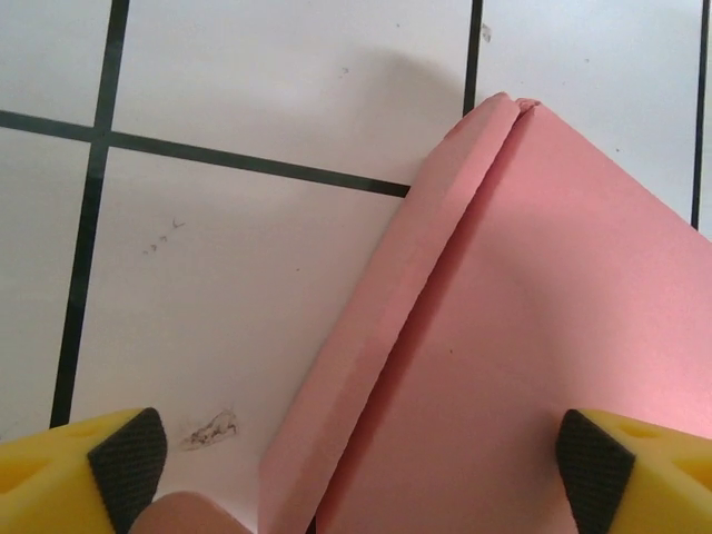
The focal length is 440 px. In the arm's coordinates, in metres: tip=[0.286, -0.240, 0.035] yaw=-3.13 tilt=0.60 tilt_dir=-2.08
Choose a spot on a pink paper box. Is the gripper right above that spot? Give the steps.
Pink paper box: at (532, 288)
Where the gripper would land: (360, 429)
Error right in the image ≈ 0.033 m
Error up in the image ≈ 0.031 m
Image right, in the arm's axes = (cos(yaw), sin(yaw)) = (cos(-3.13), sin(-3.13)) = (-1.000, -0.012)
Image up, in the arm's axes = (-sin(yaw), cos(yaw)) = (0.012, -1.000)
Move = error right * image right + error up * image up = 0.033 * (-1.000, -0.012) + 0.031 * (0.012, -1.000) = (-0.033, -0.031) m
Target = tip + move = (0.286, -0.240) + (-0.033, -0.031) = (0.253, -0.271) m
Length of the move = sqrt((-0.033)^2 + (-0.031)^2) = 0.045 m
Lined up (within 0.02 m)? 0.045 >= 0.02, so no
